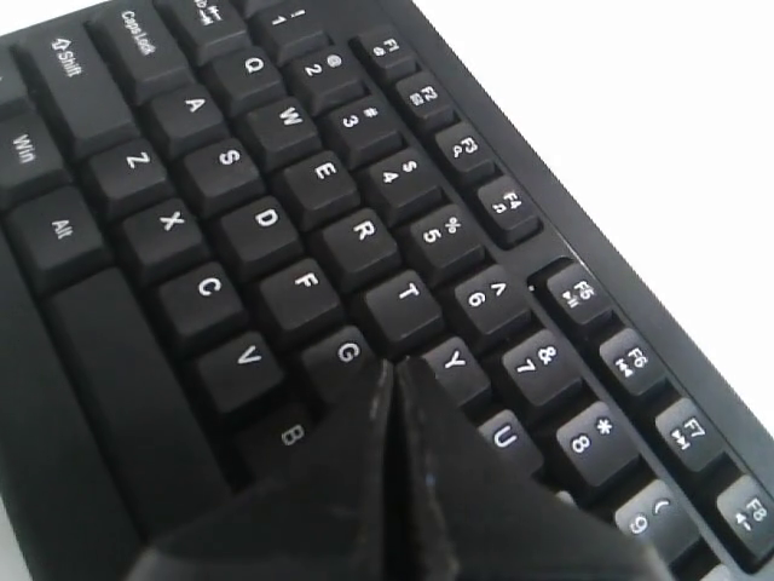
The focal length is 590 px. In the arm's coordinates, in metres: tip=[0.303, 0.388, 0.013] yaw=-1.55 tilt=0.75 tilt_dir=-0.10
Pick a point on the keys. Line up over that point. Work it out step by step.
Keys: at (265, 229)
Going straight down, the gripper lands at: (390, 437)
Gap right in the picture ≈ -0.030 m
Gap up in the picture ≈ 0.047 m
Picture right, in the arm's axes = (cos(yaw), sin(yaw)) = (cos(-1.55), sin(-1.55)) = (0.021, -1.000)
Picture up, in the arm's axes = (-sin(yaw), cos(yaw)) = (1.000, 0.021)
Move = gap right × picture right + gap up × picture up = -0.030 × (0.021, -1.000) + 0.047 × (1.000, 0.021) = (0.046, 0.031) m
New position = tip + move = (0.303, 0.388) + (0.046, 0.031) = (0.349, 0.419) m
Distance to move = √(0.046² + 0.031²) = 0.055 m
Lined up before the move (within 0.02 m)? 0.055 ≥ 0.02, so no
